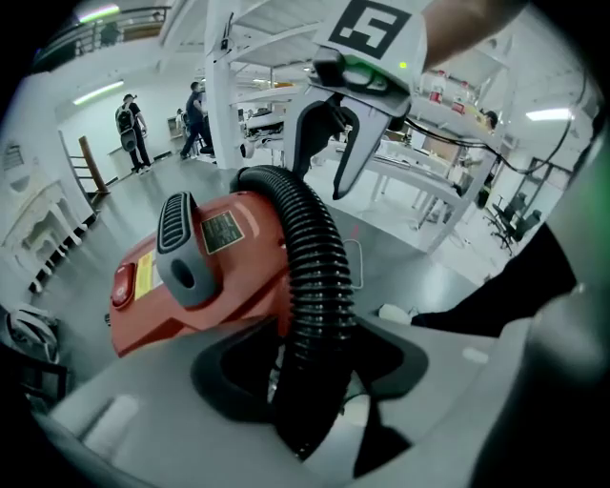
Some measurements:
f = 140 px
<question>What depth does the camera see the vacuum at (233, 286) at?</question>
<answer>10 cm.</answer>
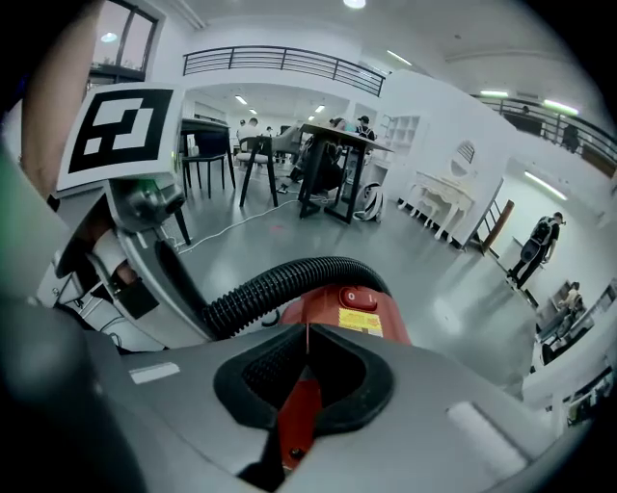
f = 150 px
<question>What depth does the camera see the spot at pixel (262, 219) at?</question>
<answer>117 cm.</answer>
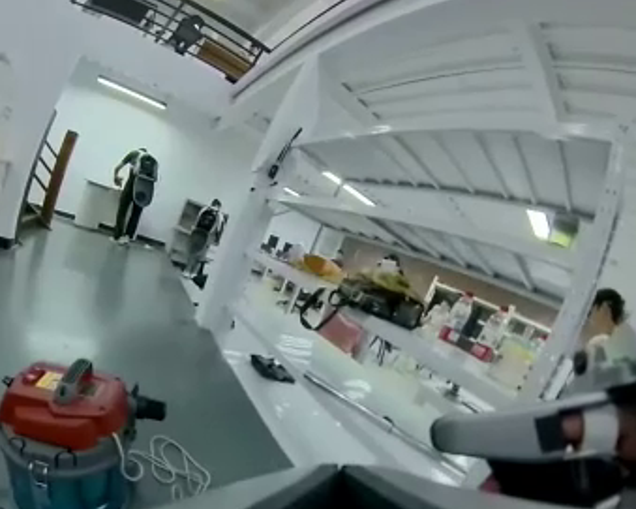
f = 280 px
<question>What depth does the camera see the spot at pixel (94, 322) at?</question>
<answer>153 cm.</answer>
